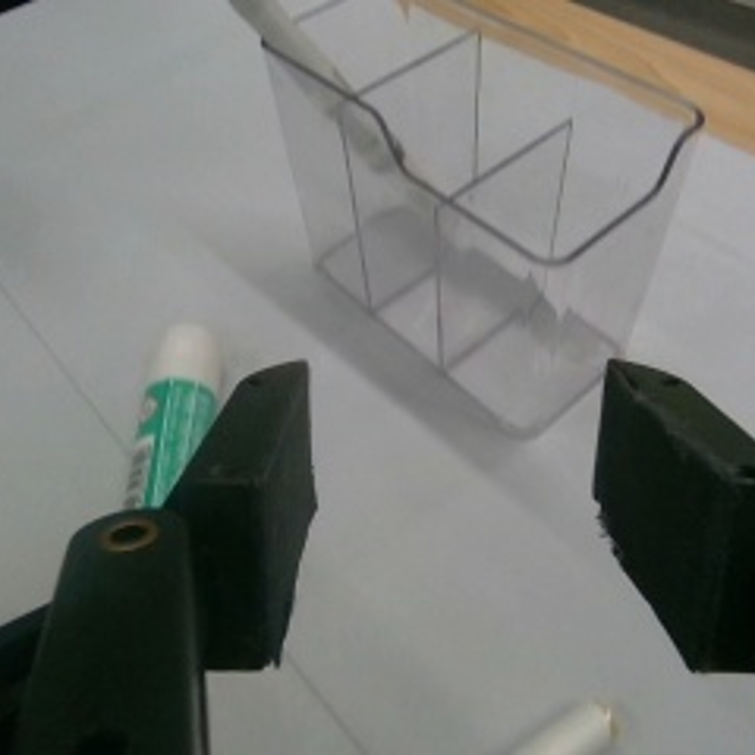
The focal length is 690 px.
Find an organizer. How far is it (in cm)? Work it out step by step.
Location: (533, 130)
Edges: (284, 128), (647, 287)
Span in the image = sqrt((647 - 284)^2 + (287 - 128)^2) = 396 px
Physical span: about 13.3 cm
Depth = focal length * physical span / span in the image = 690 * 13.3 / 396 = 23.2 cm
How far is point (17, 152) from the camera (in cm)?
36.5
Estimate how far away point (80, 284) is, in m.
0.302
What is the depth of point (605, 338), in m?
0.227
